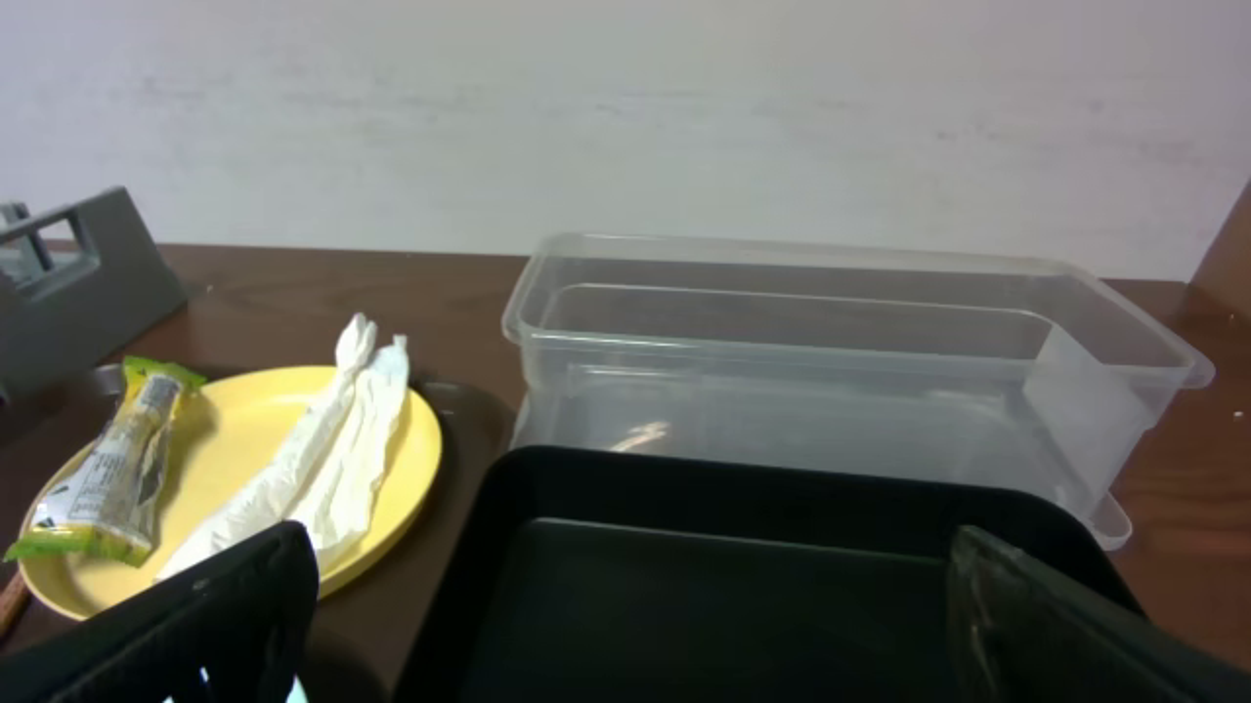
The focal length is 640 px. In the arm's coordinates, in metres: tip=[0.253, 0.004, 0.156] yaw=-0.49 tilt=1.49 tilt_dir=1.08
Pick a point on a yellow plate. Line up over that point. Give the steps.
Yellow plate: pixel (237, 422)
Spot straight below the gripper: below the picture
Error right in the picture ~ -0.230 m
Error up in the picture ~ 0.236 m
Picture right, in the arm's axes = (cos(yaw), sin(yaw)) = (cos(-0.49), sin(-0.49)) = (0.882, -0.471)
Picture up, in the arm's axes = (-sin(yaw), cos(yaw)) = (0.471, 0.882)
Move = error right * picture right + error up * picture up = -0.230 * (0.882, -0.471) + 0.236 * (0.471, 0.882) = (-0.092, 0.316) m
Target = tip + move = (0.253, 0.004) + (-0.092, 0.316) = (0.161, 0.320) m
Distance to move = sqrt((-0.092)**2 + 0.316**2) = 0.329 m
Lined up before the move (within 0.02 m)? 0.329 >= 0.02, so no
